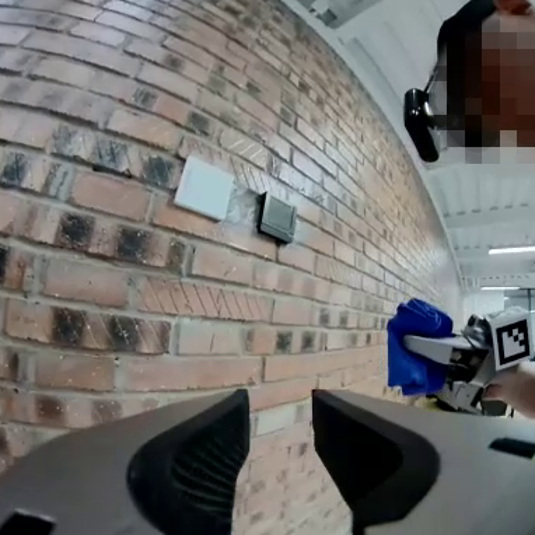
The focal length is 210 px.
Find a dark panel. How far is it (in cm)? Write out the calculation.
Position in the image: (278, 214)
Edge pixels: (274, 241), (277, 197)
Size in pixels = sqrt((277 - 274)**2 + (241 - 197)**2) = 44 px
Real size ~ 9.2 cm
Distance from the camera = focal length * real size / size in pixels = 210 * 9.2 / 44 = 43.9 cm
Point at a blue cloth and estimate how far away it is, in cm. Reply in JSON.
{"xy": [419, 320], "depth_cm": 27.5}
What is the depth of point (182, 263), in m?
0.312
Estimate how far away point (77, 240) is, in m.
0.216
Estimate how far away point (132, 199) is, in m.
0.259
